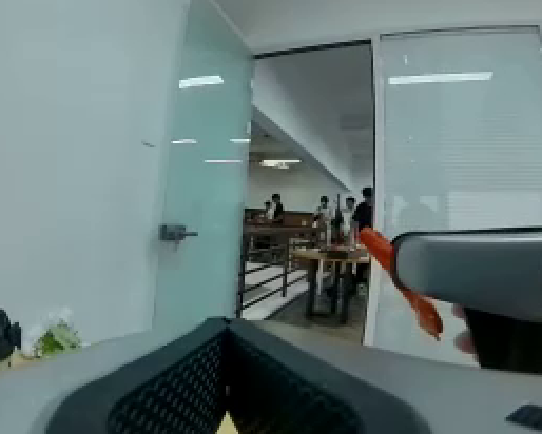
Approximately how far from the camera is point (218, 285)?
75.30 inches

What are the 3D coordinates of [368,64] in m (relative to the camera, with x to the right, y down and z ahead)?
(0.756, -1.124, 2.196)

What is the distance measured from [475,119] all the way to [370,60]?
86.4 cm

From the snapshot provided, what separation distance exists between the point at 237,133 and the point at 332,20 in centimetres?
105.7

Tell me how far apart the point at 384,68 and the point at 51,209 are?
1975 millimetres

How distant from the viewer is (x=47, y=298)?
0.974 metres

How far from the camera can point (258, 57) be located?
2.160m

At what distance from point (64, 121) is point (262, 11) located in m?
1.832

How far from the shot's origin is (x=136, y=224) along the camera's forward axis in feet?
4.466

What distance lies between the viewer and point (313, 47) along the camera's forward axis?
2.017m

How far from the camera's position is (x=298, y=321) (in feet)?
11.120

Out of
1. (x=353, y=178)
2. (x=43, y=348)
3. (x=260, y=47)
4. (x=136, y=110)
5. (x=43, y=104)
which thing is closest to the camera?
(x=43, y=348)

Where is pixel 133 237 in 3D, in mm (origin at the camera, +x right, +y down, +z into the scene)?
(-612, 102, 1357)

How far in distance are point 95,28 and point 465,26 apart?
6.883 ft

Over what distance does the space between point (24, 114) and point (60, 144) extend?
0.170 meters

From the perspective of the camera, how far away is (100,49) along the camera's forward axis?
3.377 feet

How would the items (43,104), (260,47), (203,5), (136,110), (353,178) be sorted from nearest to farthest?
(43,104) < (136,110) < (203,5) < (260,47) < (353,178)

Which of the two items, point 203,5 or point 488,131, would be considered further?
point 488,131

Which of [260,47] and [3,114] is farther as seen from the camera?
[260,47]

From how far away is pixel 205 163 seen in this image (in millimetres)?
1714

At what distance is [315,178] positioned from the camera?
3788 millimetres

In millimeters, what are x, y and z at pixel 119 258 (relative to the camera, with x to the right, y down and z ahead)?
(-650, 193, 1289)

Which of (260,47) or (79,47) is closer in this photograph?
(79,47)
